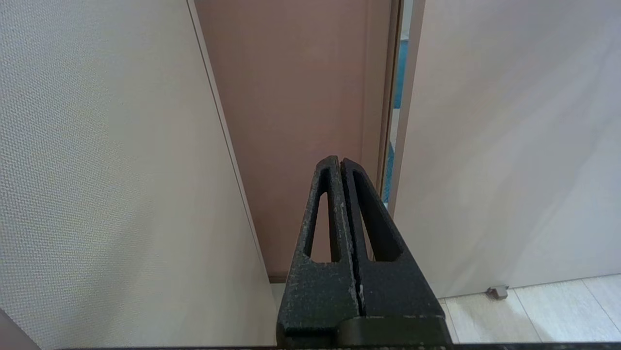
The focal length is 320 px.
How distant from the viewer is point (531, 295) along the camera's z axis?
935mm

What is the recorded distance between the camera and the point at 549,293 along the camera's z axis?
0.931m

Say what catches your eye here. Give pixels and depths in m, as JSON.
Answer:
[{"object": "doorstop", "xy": [497, 292], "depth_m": 0.934}]

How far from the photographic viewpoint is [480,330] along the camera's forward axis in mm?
884

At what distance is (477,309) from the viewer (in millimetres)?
922

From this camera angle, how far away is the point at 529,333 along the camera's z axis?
86.5 centimetres

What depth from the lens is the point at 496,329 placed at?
88.1cm
